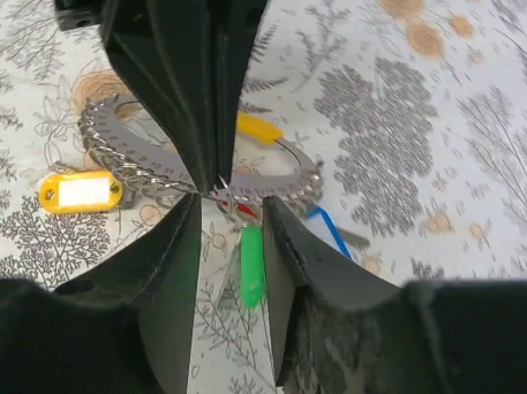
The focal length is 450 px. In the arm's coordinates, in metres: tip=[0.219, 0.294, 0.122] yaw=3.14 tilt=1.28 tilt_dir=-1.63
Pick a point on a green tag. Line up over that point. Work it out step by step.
Green tag: pixel (250, 237)
Where the gripper would land: (201, 262)
Error right in the image ≈ 0.025 m
Error up in the image ≈ 0.012 m
Image right, in the arm's axes = (cos(yaw), sin(yaw)) = (cos(3.14), sin(3.14)) = (-1.000, 0.002)
Image up, in the arm's axes = (-sin(yaw), cos(yaw)) = (-0.002, -1.000)
Move = error right * image right + error up * image up = 0.025 * (-1.000, 0.002) + 0.012 * (-0.002, -1.000) = (-0.025, -0.012) m
Target = tip + move = (0.219, 0.294) + (-0.025, -0.012) = (0.194, 0.282) m
Length of the move = sqrt((-0.025)^2 + (-0.012)^2) = 0.028 m
Lined up before the move (within 0.02 m)? 0.028 >= 0.02, so no
